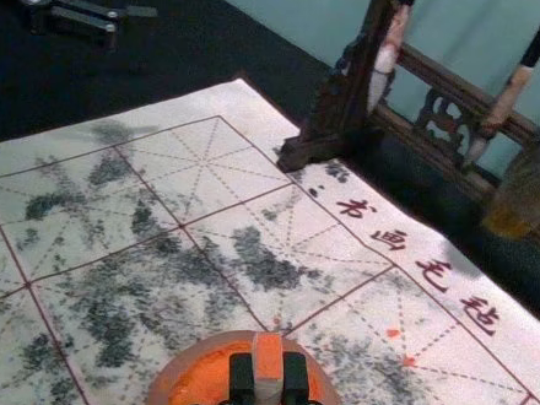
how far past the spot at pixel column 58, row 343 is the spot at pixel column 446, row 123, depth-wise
71 mm, approximately.

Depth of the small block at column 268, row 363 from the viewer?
The depth is 146 mm.

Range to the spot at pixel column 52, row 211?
303 mm.

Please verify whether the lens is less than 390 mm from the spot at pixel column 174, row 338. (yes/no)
Yes

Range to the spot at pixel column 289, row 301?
Its depth is about 283 mm.

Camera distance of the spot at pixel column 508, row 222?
The depth is 261 mm.

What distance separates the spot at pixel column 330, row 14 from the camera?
About 501 mm.

